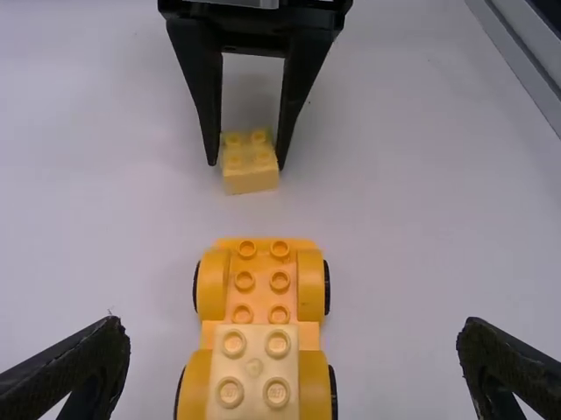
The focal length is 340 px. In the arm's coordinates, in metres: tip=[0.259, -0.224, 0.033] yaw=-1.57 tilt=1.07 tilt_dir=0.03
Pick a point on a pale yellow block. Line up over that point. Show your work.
Pale yellow block: pixel (252, 377)
Going straight down, the gripper lands at: (294, 363)
Offset right in the picture ≈ -0.015 m
Offset up in the picture ≈ -0.005 m
Picture right, in the arm's axes = (cos(yaw), sin(yaw)) = (cos(-1.57), sin(-1.57)) = (0.001, -1.000)
Picture up, in the arm's axes = (-sin(yaw), cos(yaw)) = (1.000, 0.001)
Move = offset right × picture right + offset up × picture up = -0.015 × (0.001, -1.000) + (-0.005) × (1.000, 0.001) = (-0.005, 0.015) m
New position = tip + move = (0.259, -0.224) + (-0.005, 0.015) = (0.254, -0.209) m
Length of the move = √((-0.005)² + 0.015²) = 0.016 m
Lined up before the move (within 0.02 m)? 0.016 < 0.02, so yes
